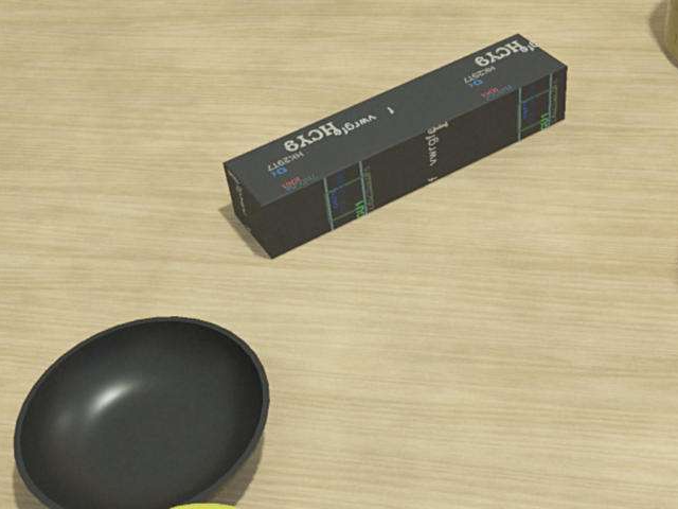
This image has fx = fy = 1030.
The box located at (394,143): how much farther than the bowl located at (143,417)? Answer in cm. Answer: 7.1 cm
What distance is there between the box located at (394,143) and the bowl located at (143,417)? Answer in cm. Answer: 19.2 cm
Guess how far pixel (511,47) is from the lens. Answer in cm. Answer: 59.5 cm
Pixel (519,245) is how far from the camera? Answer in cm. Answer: 53.0 cm
